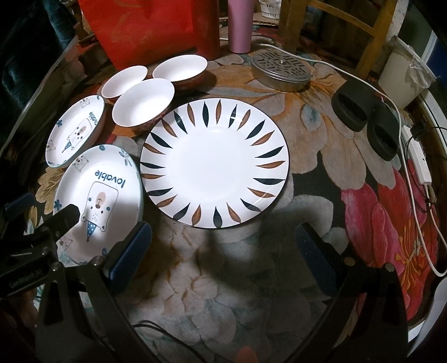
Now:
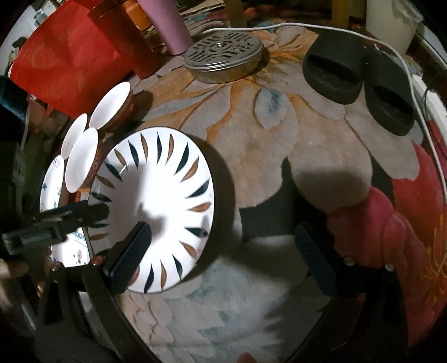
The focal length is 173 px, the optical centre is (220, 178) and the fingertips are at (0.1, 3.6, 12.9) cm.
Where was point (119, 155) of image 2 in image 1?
[190, 111]
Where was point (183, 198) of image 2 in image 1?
[253, 157]
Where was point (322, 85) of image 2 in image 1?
[344, 115]
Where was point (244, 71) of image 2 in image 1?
[295, 88]
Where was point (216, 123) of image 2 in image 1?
[276, 116]
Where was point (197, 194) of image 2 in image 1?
[267, 155]
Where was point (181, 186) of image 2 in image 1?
[251, 148]
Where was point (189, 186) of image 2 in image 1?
[259, 149]
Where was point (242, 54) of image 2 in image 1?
[299, 76]
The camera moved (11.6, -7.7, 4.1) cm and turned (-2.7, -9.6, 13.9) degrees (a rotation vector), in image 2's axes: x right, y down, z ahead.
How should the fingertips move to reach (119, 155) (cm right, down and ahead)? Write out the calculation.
In image 1: (190, 111)
Lens distortion: too large to triangulate
Depth: about 21.8 cm
Right of the camera: about -14.7 cm
Down from the camera: about -3.4 cm
From the fingertips = (right, down, depth) - fingertips = (-14.7, -3.4, 21.8) - (0.1, 3.6, 12.9) = (-14.8, -7.0, 8.9) cm
Would closing now pinch that exact spot? no
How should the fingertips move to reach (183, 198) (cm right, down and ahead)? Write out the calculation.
In image 1: (253, 157)
Lens distortion: small
Without the rotation = (253, 157) rotated by (2.7, 9.6, -13.9) degrees = (277, 136)
Parallax in x = 277 - 183 = 94 px
Pixels from centre = 277 - 220 = 57 px
Depth = (focal length * move right - pixels from centre * move ahead) / parallax = (173 * 11.6 - 57 * 4.1) / 94 = (2006.8 - 233.7) / 94 = 1773.1 / 94 = 18.9 cm
Right of the camera: about -4.2 cm
Down from the camera: about 2.2 cm
From the fingertips = (right, down, depth) - fingertips = (-4.2, 2.2, 18.9) - (0.1, 3.6, 12.9) = (-4.3, -1.4, 6.0) cm
Would closing now pinch that exact spot? no
